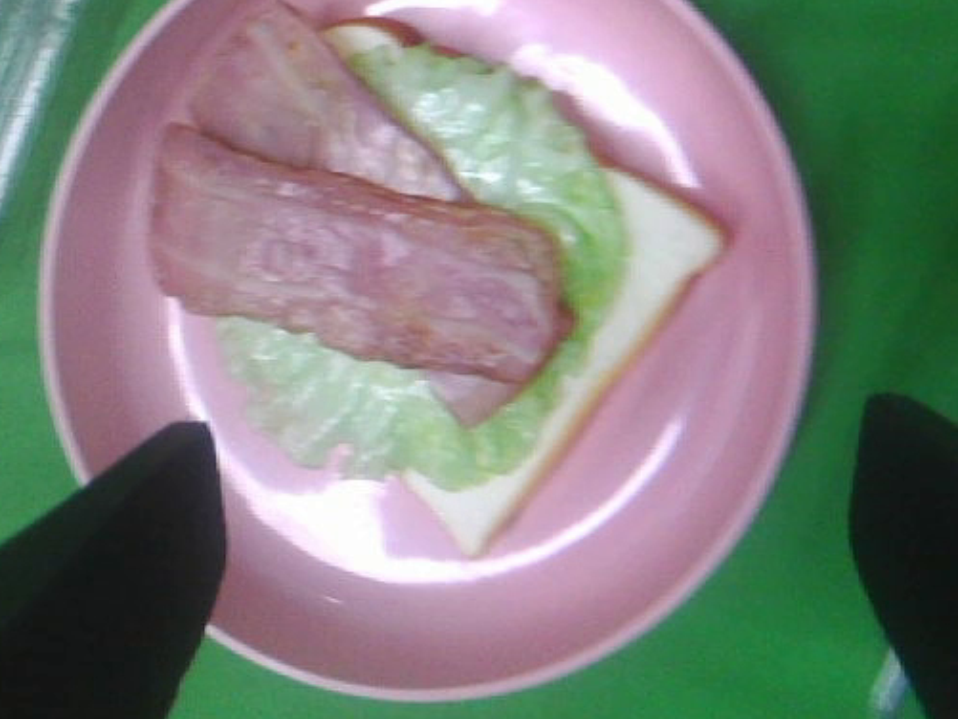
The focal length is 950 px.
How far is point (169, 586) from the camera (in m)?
0.103
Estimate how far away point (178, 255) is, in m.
0.265
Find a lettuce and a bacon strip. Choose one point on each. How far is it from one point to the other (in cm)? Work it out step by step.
Lettuce: pixel (498, 129), depth ≈ 24.7 cm
Bacon strip: pixel (400, 278), depth ≈ 25.0 cm
Offset across the image ≈ 4.6 cm
Depth offset = 25.0 - 24.7 = 0.3 cm
Distance = √(offset across the image² + depth offset²) = √(4.6² + 0.3²) = 4.6 cm
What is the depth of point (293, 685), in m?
0.289
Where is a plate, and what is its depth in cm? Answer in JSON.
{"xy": [350, 593], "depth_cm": 27.4}
